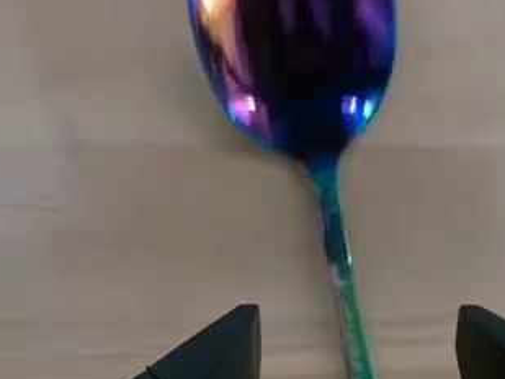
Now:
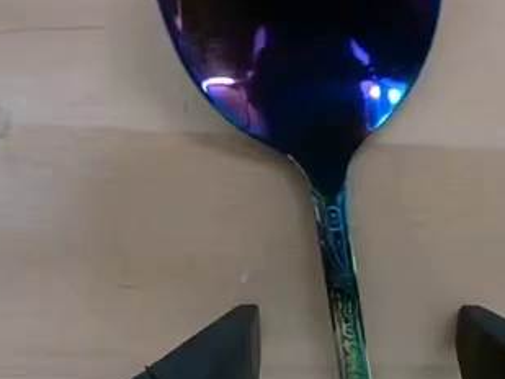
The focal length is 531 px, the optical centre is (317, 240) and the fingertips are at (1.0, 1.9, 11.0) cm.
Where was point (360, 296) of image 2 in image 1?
[354, 270]
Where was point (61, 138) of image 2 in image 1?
[120, 151]
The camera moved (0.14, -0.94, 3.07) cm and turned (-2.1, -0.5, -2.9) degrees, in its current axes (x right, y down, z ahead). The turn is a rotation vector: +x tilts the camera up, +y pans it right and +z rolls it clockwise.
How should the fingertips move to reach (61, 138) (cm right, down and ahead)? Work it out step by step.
Match in image 1: (120, 151)
Lens distortion: small
With the camera's turn undone = (120, 151) rotated by (2.1, 0.5, 2.9) degrees = (129, 121)
Shift in x = 129 - 61 = 68 px
Pixels from centre = 129 - 317 = -188 px
Depth = (focal length * move right - pixels from centre * move ahead) / shift = (531 * 0.14 - (-188) * 3.07) / 68 = (74.34 - (-577.16)) / 68 = 651.5 / 68 = 9.6 cm
Right of the camera = (x - centre x) * depth / focal length = (61 - 317) * 9.6 / 531 = -4.6 cm
Down from the camera = (y - centre y) * depth / focal length = (138 - 240) * 9.6 / 531 = -1.8 cm
Offset = (right, down, depth) - fingertips = (-4.6, -1.8, 9.6) - (1.0, 1.9, 11.0) = (-5.6, -3.7, -1.4) cm
If I closed now, would that point be between the fingertips? no
